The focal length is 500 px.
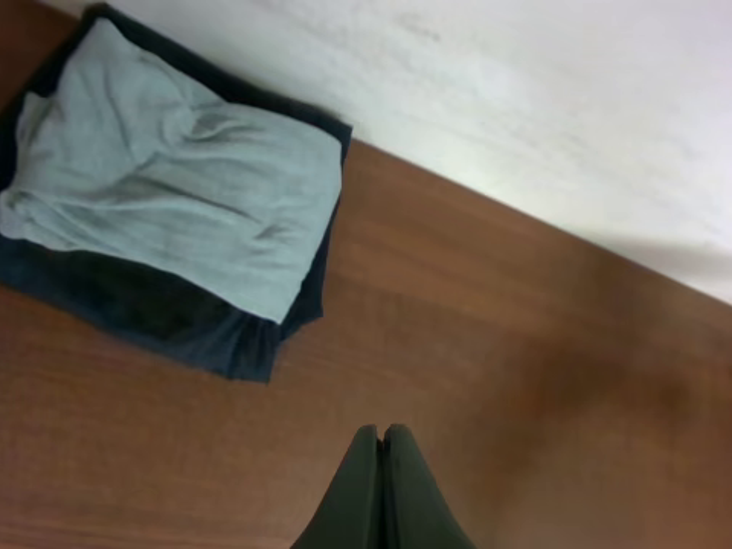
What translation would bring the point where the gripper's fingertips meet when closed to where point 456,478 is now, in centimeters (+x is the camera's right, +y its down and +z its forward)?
(8.8, 17.1, 39.9)

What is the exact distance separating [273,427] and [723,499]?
2.011 feet

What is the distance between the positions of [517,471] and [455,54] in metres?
0.42

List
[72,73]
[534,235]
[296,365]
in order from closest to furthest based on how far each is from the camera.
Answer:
[72,73] < [296,365] < [534,235]

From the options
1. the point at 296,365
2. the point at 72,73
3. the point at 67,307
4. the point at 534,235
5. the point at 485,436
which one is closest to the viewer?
the point at 72,73

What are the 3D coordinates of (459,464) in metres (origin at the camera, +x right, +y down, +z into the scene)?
(0.096, 0.193, 0.498)

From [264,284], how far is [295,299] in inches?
1.91

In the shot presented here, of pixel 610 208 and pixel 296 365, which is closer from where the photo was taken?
pixel 296 365

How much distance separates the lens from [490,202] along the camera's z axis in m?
0.59

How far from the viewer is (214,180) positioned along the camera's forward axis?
0.37 metres

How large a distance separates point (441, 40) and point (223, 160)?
0.19 meters

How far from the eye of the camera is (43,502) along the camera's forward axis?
36.7 cm

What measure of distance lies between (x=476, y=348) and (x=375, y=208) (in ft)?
0.61

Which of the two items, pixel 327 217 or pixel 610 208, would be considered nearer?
pixel 327 217

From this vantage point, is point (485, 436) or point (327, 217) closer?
point (327, 217)

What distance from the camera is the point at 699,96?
381mm

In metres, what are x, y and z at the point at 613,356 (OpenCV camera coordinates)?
(0.315, 0.104, 0.612)

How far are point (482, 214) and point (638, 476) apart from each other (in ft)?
1.22

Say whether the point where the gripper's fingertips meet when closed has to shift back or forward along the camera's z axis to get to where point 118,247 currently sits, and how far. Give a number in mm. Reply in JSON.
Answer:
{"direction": "forward", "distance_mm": 256}

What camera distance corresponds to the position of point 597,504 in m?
0.55

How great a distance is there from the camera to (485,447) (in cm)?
51.3

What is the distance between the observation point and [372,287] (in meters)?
0.51

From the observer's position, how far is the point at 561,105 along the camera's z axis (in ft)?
1.39

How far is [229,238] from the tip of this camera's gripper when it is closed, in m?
0.31

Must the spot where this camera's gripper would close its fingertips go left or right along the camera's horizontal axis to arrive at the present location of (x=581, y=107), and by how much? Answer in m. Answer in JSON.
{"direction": "right", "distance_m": 0.184}

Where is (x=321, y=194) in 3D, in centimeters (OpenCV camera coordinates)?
(-3.7, -6.6, 41.5)

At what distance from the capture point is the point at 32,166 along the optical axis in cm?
32.6
